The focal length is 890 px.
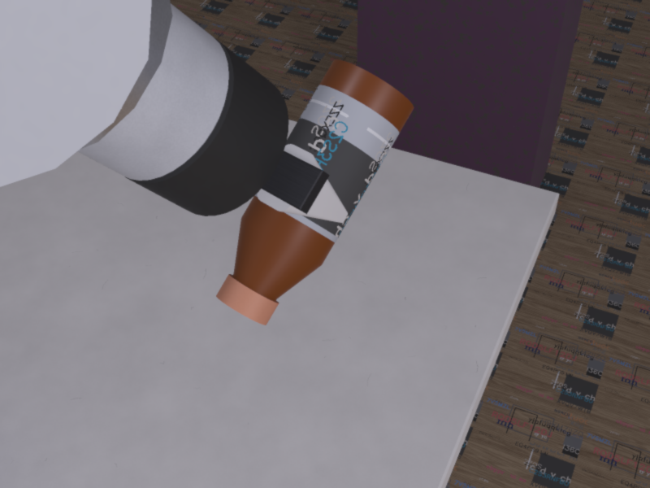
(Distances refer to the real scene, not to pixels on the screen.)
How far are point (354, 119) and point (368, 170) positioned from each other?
0.089 feet

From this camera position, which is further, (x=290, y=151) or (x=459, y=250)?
(x=459, y=250)

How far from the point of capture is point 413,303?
2.552ft

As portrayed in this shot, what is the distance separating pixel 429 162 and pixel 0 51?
26.95 inches

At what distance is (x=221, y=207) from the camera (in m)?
0.389

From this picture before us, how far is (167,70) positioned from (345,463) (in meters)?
0.415

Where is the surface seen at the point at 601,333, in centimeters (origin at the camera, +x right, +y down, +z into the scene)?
(57.0, 18.3, 183.8)

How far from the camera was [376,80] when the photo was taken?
1.434 feet

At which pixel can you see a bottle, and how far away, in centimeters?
(343,149), 43.7 centimeters

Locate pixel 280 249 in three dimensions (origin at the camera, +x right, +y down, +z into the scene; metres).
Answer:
(-0.022, 0.003, 0.438)

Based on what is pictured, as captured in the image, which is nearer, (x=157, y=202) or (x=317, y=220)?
(x=317, y=220)

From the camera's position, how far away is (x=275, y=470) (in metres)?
0.664

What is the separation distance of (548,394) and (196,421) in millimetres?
1176

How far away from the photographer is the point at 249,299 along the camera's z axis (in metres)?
0.446

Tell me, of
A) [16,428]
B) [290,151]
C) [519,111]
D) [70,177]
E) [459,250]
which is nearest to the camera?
[290,151]

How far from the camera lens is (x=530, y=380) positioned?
1.756 metres

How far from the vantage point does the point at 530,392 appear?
173.6 centimetres

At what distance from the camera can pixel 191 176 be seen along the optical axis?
364 millimetres
